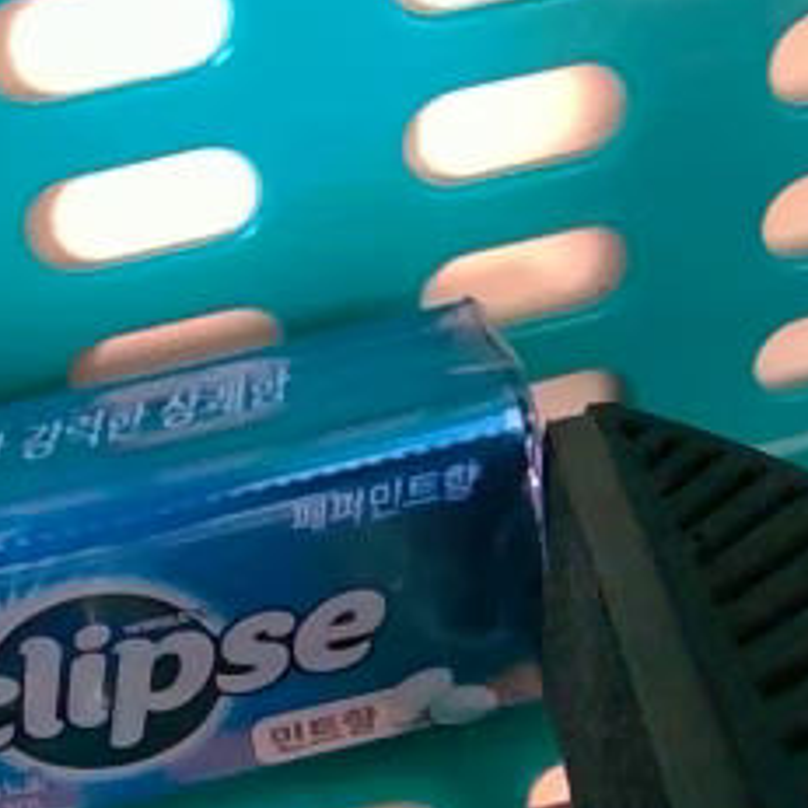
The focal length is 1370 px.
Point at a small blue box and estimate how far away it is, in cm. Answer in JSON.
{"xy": [61, 606], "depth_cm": 11.4}
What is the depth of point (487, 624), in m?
0.121
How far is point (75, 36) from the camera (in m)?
0.121
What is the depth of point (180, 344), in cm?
13.8
